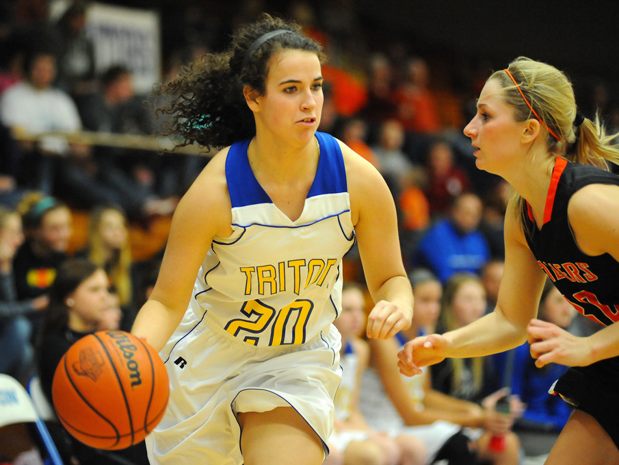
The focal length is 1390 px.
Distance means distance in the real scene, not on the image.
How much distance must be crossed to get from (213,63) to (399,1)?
2184 cm

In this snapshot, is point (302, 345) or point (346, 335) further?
point (346, 335)

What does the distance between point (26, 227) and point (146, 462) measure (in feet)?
13.0

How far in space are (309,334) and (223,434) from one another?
555mm

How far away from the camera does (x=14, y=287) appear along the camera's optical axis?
10.6m

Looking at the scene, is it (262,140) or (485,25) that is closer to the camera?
(262,140)

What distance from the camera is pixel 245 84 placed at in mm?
5292

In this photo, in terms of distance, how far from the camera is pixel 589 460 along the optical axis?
5.02 metres

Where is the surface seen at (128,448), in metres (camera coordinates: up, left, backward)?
(-1.17, 0.97, -7.50)

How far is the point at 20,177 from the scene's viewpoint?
12846mm

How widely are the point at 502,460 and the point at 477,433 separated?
642mm

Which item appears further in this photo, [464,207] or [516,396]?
[464,207]

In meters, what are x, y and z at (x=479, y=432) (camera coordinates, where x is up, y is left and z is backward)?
(-1.34, -1.14, -9.32)

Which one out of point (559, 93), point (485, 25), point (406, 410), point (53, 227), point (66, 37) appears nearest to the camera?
point (559, 93)

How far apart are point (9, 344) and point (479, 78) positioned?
1812 cm

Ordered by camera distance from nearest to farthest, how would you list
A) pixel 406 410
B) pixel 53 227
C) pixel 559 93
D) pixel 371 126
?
pixel 559 93 < pixel 406 410 < pixel 53 227 < pixel 371 126

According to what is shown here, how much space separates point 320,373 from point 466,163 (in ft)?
48.6

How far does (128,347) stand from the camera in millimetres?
4592

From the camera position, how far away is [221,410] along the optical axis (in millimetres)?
5558

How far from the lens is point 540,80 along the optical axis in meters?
5.15

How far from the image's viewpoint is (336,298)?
576cm

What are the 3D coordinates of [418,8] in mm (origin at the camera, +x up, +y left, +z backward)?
(4435, -2157, -27552)

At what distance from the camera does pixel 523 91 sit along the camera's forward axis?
201 inches
